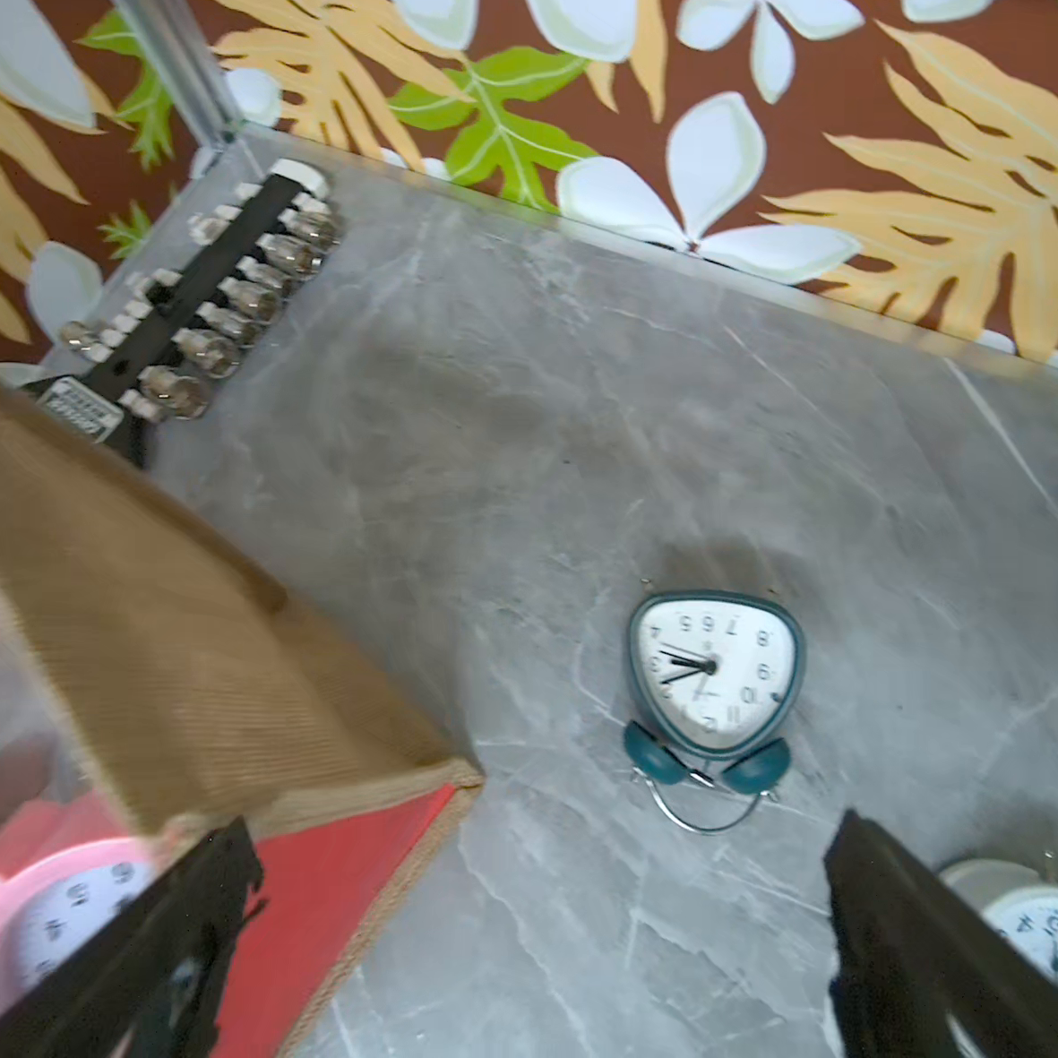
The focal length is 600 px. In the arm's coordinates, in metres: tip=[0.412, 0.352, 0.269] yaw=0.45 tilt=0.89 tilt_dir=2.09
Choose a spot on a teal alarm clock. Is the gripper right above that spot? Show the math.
Teal alarm clock: pixel (711, 645)
Going straight down, the gripper lands at: (572, 828)
Error right in the picture ≈ 0.075 m
Error up in the picture ≈ 0.080 m
Picture right, in the arm's axes = (cos(yaw), sin(yaw)) = (cos(0.45), sin(0.45)) = (0.900, 0.435)
Picture up, in the arm's axes = (-sin(yaw), cos(yaw)) = (-0.435, 0.900)
Move = error right * picture right + error up * picture up = 0.075 * (0.900, 0.435) + 0.080 * (-0.435, 0.900) = (0.033, 0.105) m
Goal = tip + move = (0.412, 0.352) + (0.033, 0.105) = (0.445, 0.457) m
Length of the move = sqrt(0.033^2 + 0.105^2) = 0.110 m
Lined up (within 0.02 m)? 0.110 >= 0.02, so no
